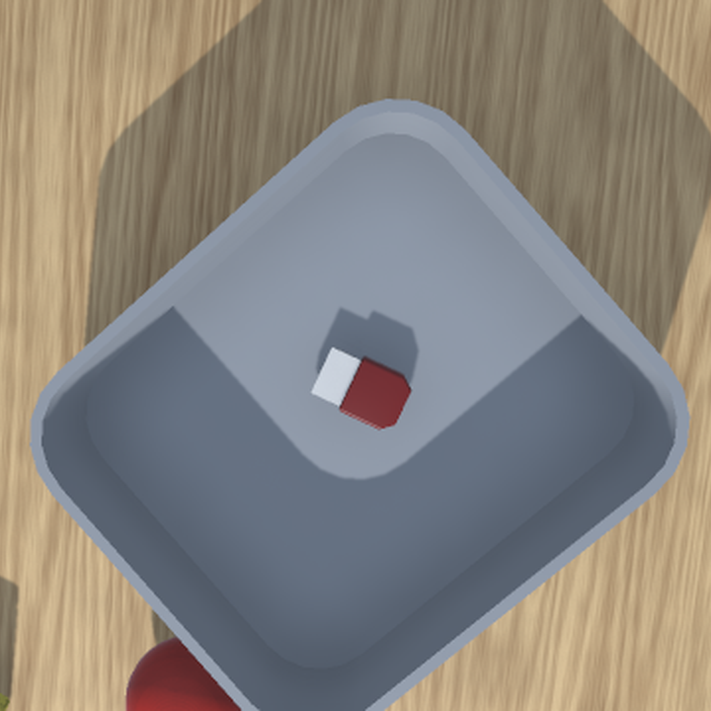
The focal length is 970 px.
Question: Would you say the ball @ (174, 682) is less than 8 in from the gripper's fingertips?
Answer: no

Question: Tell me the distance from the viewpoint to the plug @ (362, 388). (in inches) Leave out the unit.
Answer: 17.4

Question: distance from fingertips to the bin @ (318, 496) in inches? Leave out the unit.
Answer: 13.1

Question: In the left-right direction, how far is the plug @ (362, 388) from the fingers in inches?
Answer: 0.6 to the right

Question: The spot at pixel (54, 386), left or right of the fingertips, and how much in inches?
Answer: 4.5 to the left

